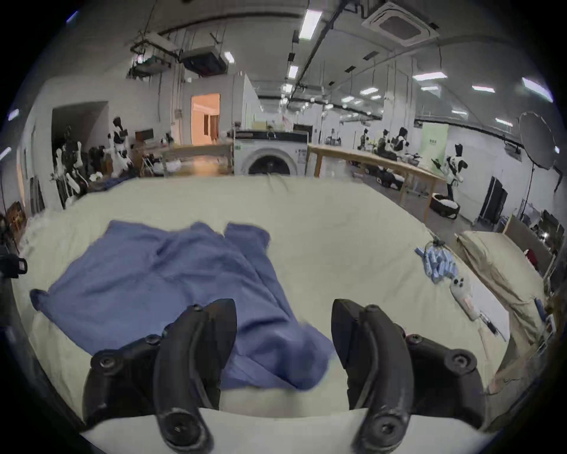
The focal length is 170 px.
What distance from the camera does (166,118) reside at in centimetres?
394.3

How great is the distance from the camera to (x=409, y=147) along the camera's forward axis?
3.112 metres

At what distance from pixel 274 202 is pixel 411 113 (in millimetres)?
7207

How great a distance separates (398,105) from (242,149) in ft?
21.400

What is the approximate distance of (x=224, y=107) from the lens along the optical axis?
4.707 meters

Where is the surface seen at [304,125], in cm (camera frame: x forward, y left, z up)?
(684.9, -95.6, 469.2)

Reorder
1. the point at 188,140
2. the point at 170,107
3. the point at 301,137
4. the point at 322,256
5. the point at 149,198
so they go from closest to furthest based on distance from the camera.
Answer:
the point at 322,256 < the point at 149,198 < the point at 301,137 < the point at 170,107 < the point at 188,140

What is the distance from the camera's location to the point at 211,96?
15.370 ft

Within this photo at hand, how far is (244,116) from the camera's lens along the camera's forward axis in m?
5.292

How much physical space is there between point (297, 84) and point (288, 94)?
691mm

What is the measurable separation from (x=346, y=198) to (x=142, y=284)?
0.734 m

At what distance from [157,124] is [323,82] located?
717.4 centimetres

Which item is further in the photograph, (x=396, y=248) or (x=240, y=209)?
(x=240, y=209)

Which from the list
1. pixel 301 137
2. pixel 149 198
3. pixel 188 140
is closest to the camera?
pixel 149 198

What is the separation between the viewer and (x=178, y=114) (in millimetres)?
4342

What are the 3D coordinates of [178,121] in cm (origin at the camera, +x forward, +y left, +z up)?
(442.9, 374.2, 376.0)

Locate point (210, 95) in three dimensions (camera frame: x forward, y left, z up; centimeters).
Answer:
(449.4, 266.7, 479.2)

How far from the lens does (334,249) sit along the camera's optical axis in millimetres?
376

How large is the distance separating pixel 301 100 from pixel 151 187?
26.267 feet

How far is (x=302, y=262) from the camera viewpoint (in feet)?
1.095

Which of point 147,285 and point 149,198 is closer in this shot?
point 147,285

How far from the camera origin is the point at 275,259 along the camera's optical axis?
337 mm

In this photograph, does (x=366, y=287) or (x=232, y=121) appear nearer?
(x=366, y=287)
